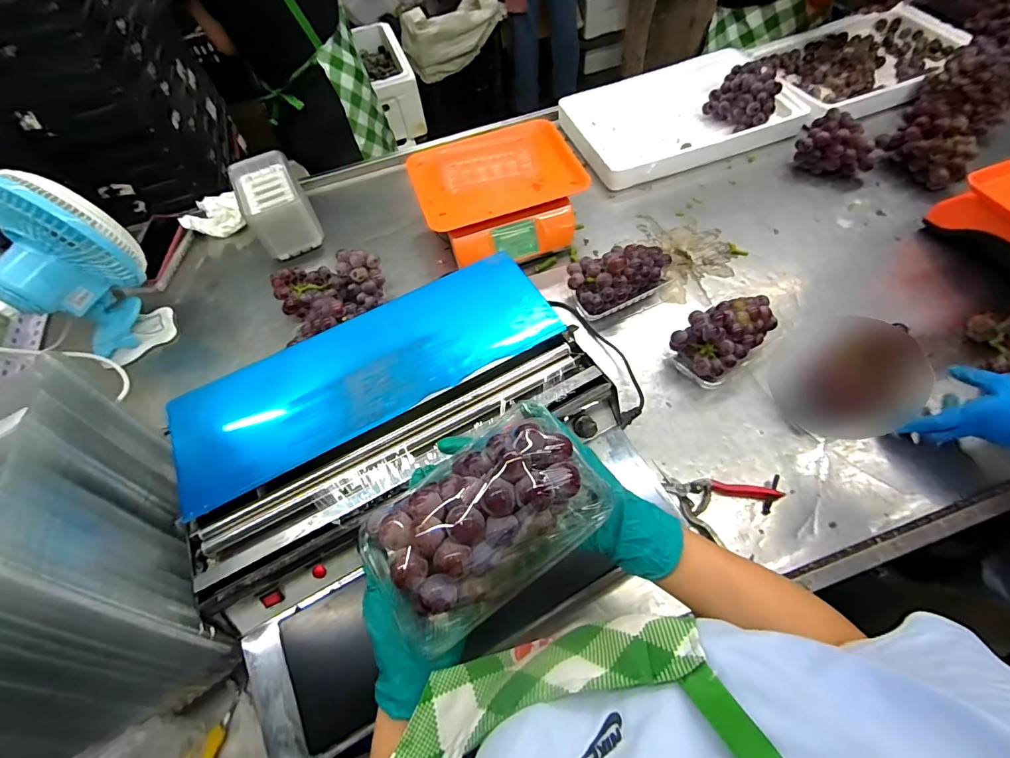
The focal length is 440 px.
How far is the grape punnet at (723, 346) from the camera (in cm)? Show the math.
Endpoints: (684, 374), (763, 295)
Physical size ~ 17.3 cm
Size in the image = sqrt((763 - 684)**2 + (374 - 295)**2) = 112 px
Distance from the camera = focal length * physical size / size in the image = 440 * 17.3 / 112 = 68.0 cm
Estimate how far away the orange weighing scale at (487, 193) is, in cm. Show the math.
Endpoints: (425, 223), (589, 174)
Physical size ~ 32.8 cm
Size in the image = sqrt((589 - 425)**2 + (223 - 174)**2) = 171 px
Distance from the camera = focal length * physical size / size in the image = 440 * 32.8 / 171 = 84.4 cm
